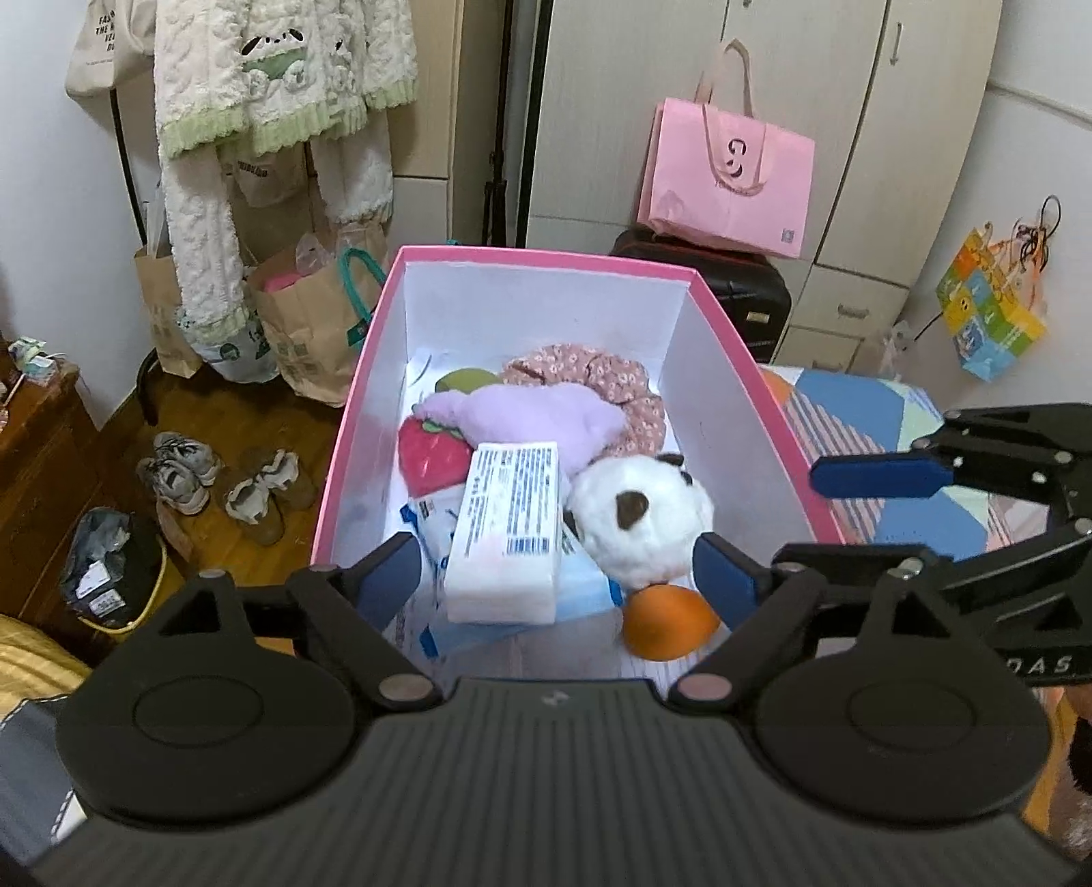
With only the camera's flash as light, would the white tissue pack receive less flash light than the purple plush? no
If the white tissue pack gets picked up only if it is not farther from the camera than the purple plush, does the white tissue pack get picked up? yes
